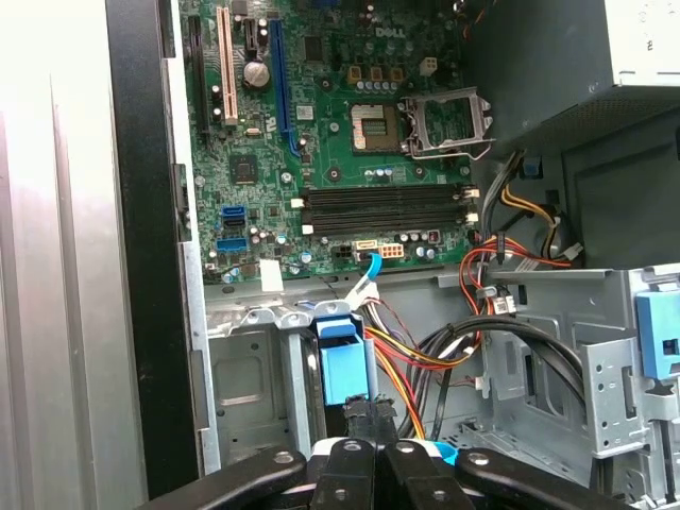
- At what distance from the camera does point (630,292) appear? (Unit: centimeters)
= 23.4
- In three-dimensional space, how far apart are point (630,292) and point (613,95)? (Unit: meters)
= 0.121
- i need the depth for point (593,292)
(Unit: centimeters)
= 25.8
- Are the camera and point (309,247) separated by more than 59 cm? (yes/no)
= no
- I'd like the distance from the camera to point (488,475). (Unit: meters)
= 0.096
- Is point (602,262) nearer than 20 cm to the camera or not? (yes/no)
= no
